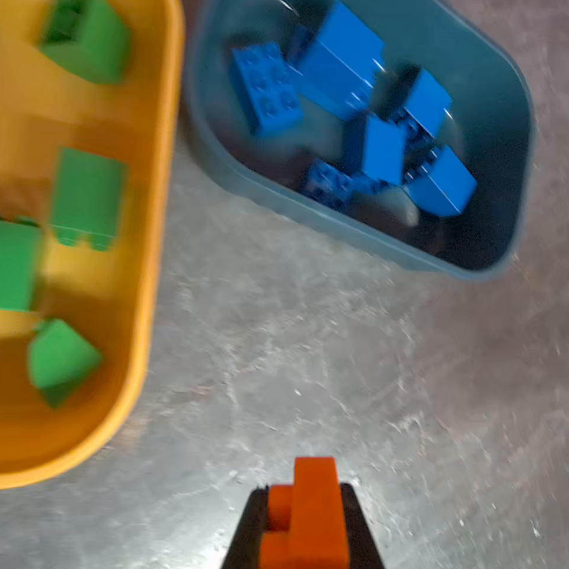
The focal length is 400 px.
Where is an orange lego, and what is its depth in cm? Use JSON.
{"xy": [305, 548], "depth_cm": 6.5}
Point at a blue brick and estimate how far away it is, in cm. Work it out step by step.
Position in the image: (258, 70)
Endpoints: (238, 96), (291, 77)
Size in the image = sqrt((291 - 238)^2 + (96 - 77)^2) = 56 px
Actual size ≈ 3.7 cm
Depth = focal length * actual size / size in the image = 400 * 3.7 / 56 = 26.4 cm
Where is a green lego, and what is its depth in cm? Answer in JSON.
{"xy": [85, 40], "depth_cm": 20.8}
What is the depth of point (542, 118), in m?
0.406
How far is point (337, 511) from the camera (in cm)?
7.4
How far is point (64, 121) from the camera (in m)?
0.228
